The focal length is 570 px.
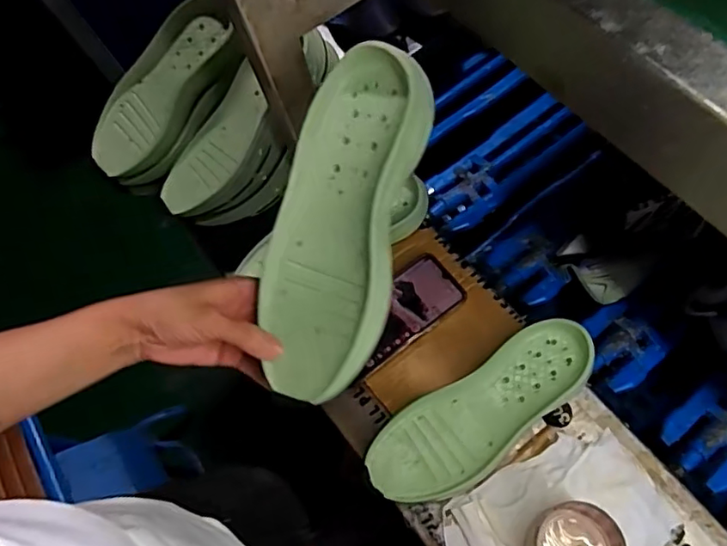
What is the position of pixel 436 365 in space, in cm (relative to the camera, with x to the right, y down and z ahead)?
(8.4, 10.4, 62.3)

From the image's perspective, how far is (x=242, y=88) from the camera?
2.204 ft

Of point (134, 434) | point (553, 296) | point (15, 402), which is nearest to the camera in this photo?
point (15, 402)

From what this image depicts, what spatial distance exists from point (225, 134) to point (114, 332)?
33.3 centimetres

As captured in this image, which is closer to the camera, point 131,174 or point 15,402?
point 15,402

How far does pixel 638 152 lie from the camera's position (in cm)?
34.3

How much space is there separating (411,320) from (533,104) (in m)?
0.388

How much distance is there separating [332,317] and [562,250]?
1.153 feet

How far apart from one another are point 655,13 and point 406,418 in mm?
423

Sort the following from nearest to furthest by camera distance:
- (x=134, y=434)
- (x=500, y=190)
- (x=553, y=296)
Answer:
1. (x=553, y=296)
2. (x=500, y=190)
3. (x=134, y=434)

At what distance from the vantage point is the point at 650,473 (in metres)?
0.548

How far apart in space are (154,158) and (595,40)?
0.551 m

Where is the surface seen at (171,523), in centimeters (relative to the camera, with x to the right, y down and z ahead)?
(-13.6, 18.1, 42.4)

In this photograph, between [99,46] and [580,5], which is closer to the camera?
[580,5]

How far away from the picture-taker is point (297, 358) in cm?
41.3

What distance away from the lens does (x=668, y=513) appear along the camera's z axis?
52.7 cm

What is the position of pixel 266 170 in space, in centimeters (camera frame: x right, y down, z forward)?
(-10.9, -11.9, 68.3)

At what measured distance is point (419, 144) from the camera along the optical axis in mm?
396

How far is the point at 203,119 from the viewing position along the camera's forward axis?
0.699 metres

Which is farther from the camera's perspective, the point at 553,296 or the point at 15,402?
the point at 553,296

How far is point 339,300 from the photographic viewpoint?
41.4 centimetres

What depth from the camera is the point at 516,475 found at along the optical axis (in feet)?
1.848

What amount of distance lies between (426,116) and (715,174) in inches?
7.47
